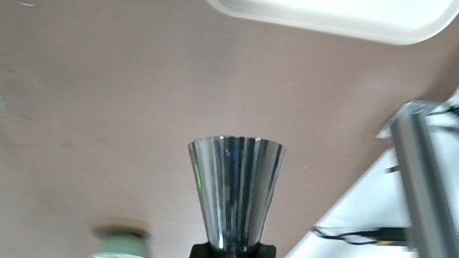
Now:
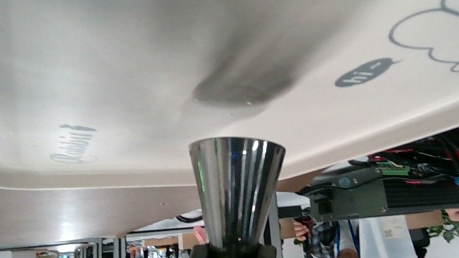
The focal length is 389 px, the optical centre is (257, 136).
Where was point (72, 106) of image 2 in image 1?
out of view
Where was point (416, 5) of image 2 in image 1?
out of view
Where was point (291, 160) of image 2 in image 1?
[445, 1]
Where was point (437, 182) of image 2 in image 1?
out of view
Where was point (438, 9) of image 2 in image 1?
out of view
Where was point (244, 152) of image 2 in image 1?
moved
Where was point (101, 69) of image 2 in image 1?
out of view
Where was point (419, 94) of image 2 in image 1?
out of view
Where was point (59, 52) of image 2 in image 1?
out of view
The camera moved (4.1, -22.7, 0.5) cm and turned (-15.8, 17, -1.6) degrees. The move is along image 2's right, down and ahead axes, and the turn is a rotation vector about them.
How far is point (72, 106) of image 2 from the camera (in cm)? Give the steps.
Match in image 1: out of view, so can't triangulate
Depth by eye: about 15.7 cm
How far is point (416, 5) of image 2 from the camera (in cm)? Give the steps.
Match in image 1: out of view, so can't triangulate
Depth by eye: about 11.0 cm
